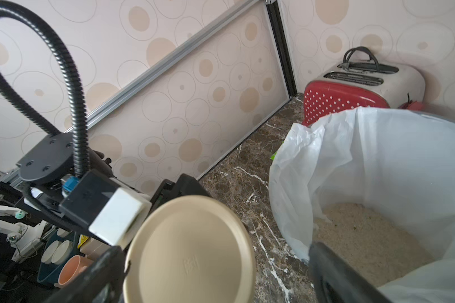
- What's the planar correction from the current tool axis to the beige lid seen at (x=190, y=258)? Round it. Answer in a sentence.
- Go 2 cm to the left and 2 cm down.
